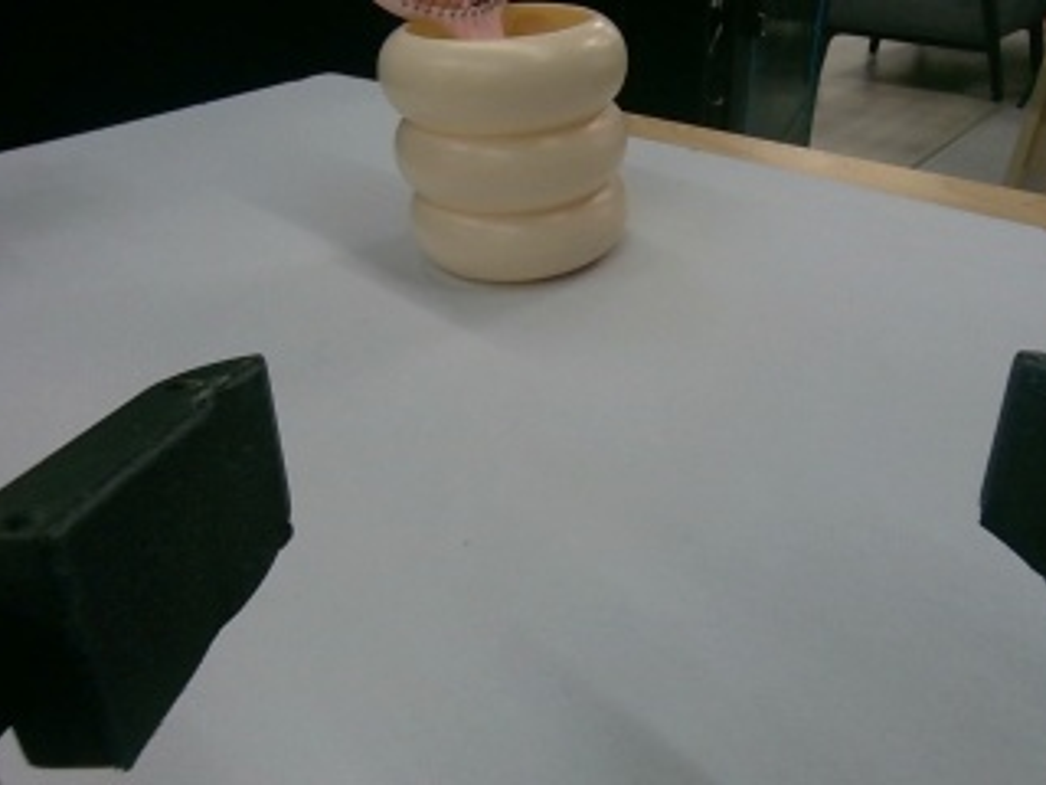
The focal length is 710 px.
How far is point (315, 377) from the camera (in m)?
0.264
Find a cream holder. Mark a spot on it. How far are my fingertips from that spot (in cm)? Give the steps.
Where the fingertips would meet: at (640, 433), depth ≈ 11.2 cm
Cream holder: at (511, 132), depth ≈ 27.5 cm
Forward = object depth − fingertip depth = 27.5 − 11.2 = 16.3 cm
Right of the fingertips ≈ -3.7 cm
Down from the fingertips ≈ -10.7 cm
Distance = √(forward² + right² + down²) = √(16.3² + (-3.7)² + (-10.7)²) = 19.8 cm
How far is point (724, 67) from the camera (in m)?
1.524
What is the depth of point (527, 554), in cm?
19.3
